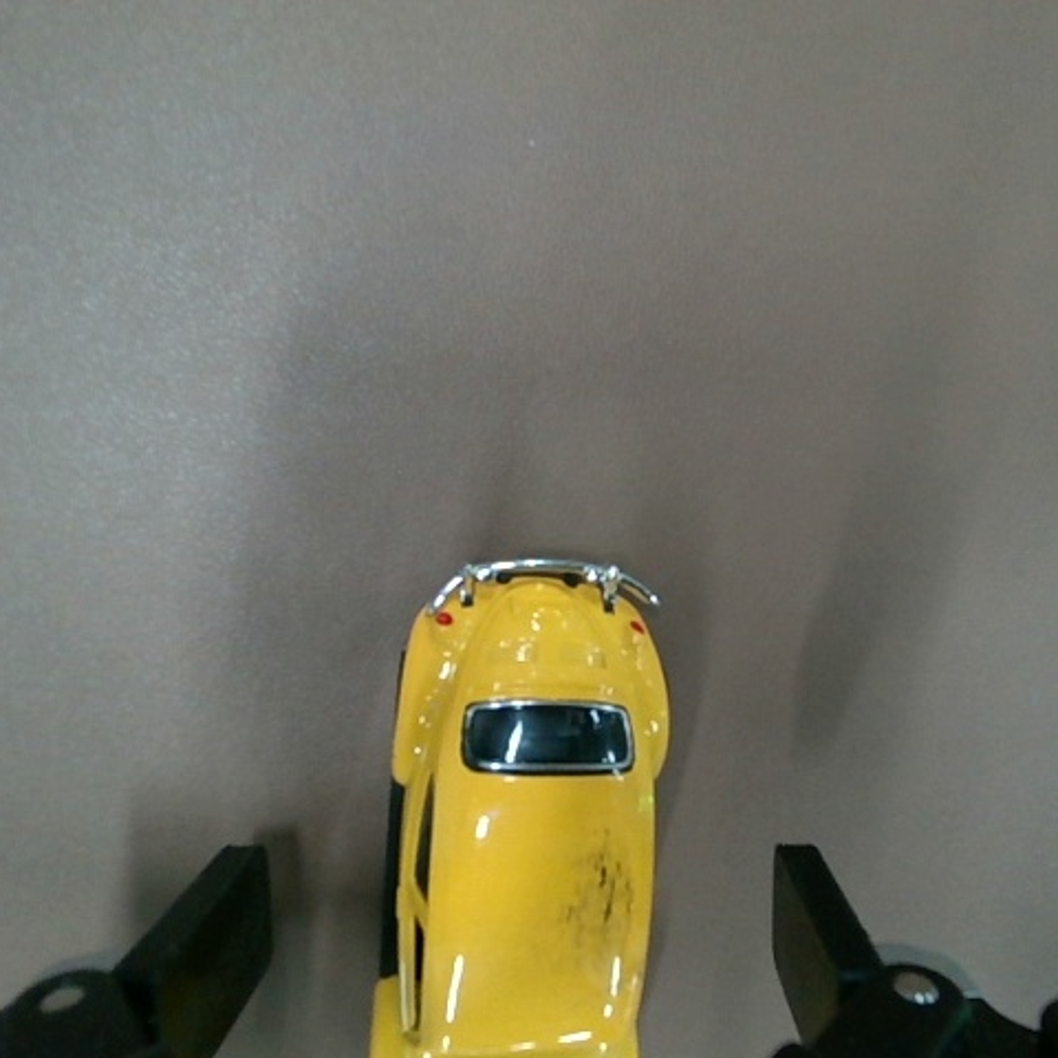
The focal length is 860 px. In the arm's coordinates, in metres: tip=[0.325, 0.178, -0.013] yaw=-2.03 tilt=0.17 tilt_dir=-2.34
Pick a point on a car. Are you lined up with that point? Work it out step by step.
Car: pixel (527, 840)
Spot straight below the gripper: (524, 861)
Gap right in the image ≈ -0.003 m
Gap up in the image ≈ 0.026 m
Image right, in the arm's axes = (cos(yaw), sin(yaw)) = (cos(-2.03), sin(-2.03)) = (-0.443, -0.896)
Image up, in the arm's axes = (-sin(yaw), cos(yaw)) = (0.896, -0.443)
Move = gap right × image right + gap up × image up = -0.003 × (-0.443, -0.896) + 0.026 × (0.896, -0.443) = (0.025, -0.009) m
New position = tip + move = (0.325, 0.178) + (0.025, -0.009) = (0.350, 0.169) m
Distance to move = √(0.025² + (-0.009)²) = 0.027 m
Lined up (within 0.02 m)? 0.027 ≥ 0.02, so no
